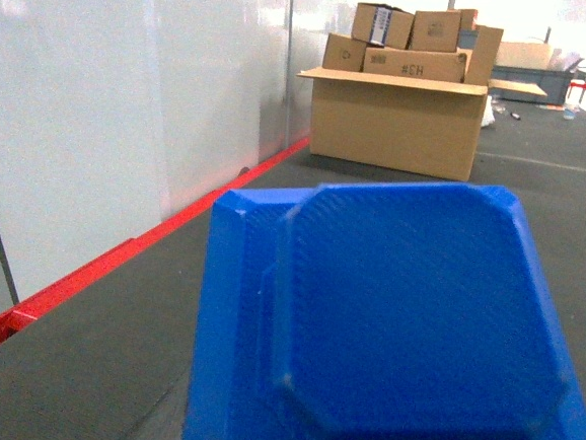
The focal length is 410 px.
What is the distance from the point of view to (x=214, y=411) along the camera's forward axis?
0.220 ft

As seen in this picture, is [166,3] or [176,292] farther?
[166,3]

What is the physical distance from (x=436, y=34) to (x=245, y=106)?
530mm

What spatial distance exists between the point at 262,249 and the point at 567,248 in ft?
2.884

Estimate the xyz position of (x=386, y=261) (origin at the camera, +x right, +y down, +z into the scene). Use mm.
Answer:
(15, 6, 64)

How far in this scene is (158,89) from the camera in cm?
74.1

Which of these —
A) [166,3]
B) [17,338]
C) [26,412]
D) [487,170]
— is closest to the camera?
[26,412]

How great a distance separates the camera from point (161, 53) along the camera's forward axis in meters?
0.733

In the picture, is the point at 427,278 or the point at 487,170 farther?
the point at 487,170

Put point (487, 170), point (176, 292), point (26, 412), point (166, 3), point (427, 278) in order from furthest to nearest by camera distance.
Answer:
point (487, 170) > point (166, 3) > point (176, 292) > point (26, 412) > point (427, 278)

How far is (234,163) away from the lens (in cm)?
103.6

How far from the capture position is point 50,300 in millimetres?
586

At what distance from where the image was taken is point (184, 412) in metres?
0.078

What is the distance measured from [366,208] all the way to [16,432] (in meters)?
0.468

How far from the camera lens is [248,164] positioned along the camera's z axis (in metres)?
1.105

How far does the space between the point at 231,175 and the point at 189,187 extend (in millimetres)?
176

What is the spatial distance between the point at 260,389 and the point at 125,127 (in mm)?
712

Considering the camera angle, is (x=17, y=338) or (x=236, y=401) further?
(x=17, y=338)

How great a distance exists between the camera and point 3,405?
0.417m

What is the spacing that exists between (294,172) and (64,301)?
656mm

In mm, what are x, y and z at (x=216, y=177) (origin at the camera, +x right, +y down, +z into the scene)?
(-177, -98, 965)

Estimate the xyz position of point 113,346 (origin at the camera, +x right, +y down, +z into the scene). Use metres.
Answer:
(-0.214, 0.151, 0.496)

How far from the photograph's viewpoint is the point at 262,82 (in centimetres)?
107.3
